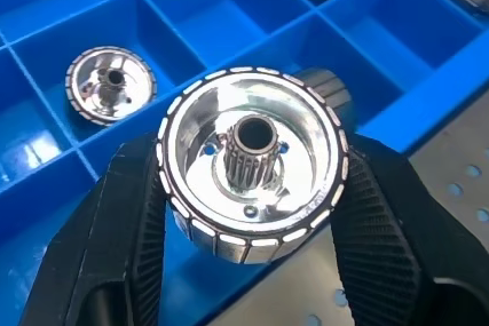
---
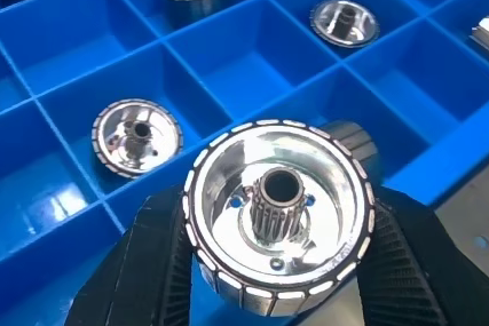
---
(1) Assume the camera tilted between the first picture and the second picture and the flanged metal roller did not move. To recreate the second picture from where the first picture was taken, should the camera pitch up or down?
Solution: Up
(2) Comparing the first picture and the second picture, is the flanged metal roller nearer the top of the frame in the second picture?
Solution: No
